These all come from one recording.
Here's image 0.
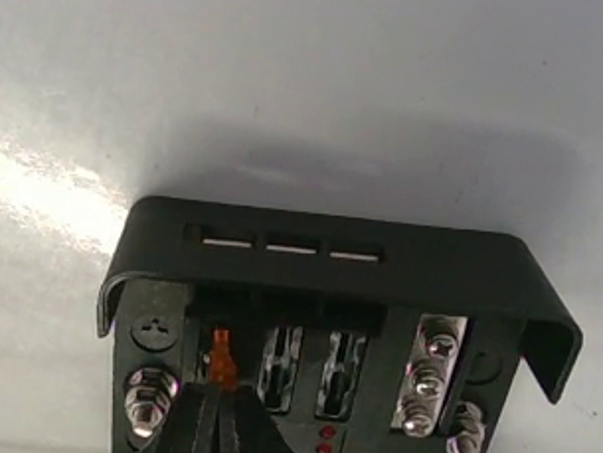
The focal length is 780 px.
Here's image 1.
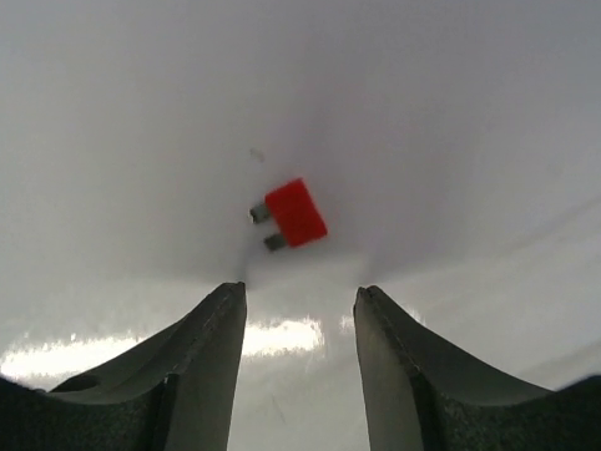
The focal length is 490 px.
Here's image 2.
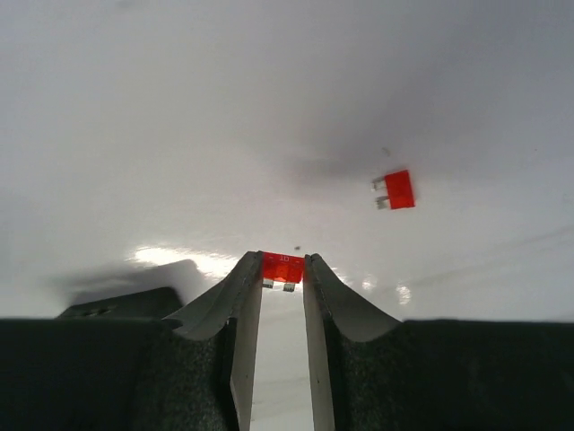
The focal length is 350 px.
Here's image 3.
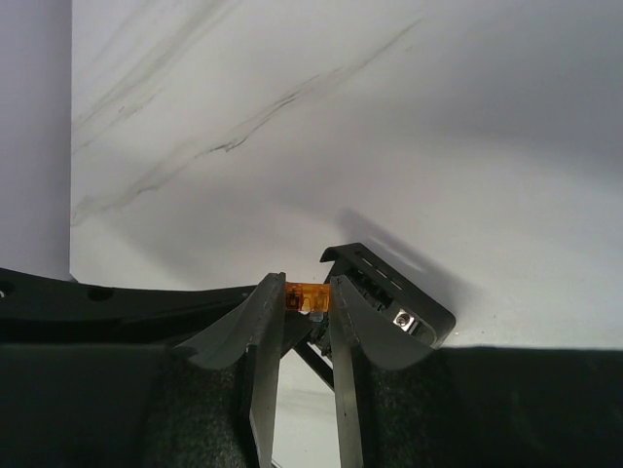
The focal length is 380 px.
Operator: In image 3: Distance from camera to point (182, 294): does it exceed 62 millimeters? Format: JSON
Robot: {"result": true}
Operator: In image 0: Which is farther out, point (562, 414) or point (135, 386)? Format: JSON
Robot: {"result": "point (562, 414)"}
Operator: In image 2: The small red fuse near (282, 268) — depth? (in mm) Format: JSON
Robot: {"result_mm": 147}
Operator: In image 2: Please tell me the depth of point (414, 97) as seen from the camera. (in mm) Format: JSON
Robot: {"result_mm": 160}
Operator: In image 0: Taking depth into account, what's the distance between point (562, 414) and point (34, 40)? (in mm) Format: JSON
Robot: {"result_mm": 148}
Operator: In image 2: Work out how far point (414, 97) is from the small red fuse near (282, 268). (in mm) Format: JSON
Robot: {"result_mm": 98}
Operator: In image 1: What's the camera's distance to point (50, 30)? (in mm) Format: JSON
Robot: {"result_mm": 125}
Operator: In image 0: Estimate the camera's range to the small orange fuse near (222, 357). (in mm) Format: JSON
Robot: {"result_mm": 147}
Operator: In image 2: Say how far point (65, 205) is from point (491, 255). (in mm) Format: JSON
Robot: {"result_mm": 243}
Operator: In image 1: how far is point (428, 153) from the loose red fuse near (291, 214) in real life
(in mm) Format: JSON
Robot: {"result_mm": 44}
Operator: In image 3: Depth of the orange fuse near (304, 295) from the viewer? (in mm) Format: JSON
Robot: {"result_mm": 145}
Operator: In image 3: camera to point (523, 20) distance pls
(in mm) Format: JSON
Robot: {"result_mm": 195}
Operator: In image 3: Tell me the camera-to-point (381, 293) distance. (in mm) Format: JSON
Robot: {"result_mm": 235}
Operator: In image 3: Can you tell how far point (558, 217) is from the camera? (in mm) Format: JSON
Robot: {"result_mm": 194}
